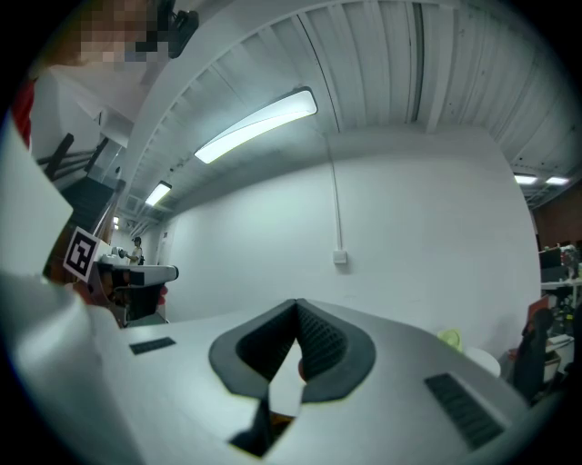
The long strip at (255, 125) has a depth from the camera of 85 cm.
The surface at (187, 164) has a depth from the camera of 158 cm.
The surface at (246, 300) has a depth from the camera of 113 cm.
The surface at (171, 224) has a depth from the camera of 238 cm.
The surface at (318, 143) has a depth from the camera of 129 cm.
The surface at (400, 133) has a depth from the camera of 94 cm.
